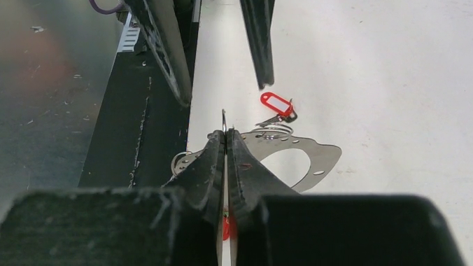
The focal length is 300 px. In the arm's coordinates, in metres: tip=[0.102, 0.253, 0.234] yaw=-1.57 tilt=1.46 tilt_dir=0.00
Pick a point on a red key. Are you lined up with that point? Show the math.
Red key: pixel (271, 99)
Spot straight below the gripper: (235, 228)
Gap right in the image ≈ 0.053 m
Gap up in the image ≈ 0.171 m
Image right, in the arm's axes = (cos(yaw), sin(yaw)) = (cos(-1.57), sin(-1.57)) = (0.001, -1.000)
Image up, in the arm's axes = (-sin(yaw), cos(yaw)) = (1.000, 0.001)
Move = gap right × image right + gap up × image up = 0.053 × (0.001, -1.000) + 0.171 × (1.000, 0.001) = (0.171, -0.053) m
New position = tip + move = (0.102, 0.253) + (0.171, -0.053) = (0.273, 0.200) m
Distance to move = √(0.171² + (-0.053)²) = 0.179 m
Lined up (within 0.02 m)? 0.179 ≥ 0.02, so no
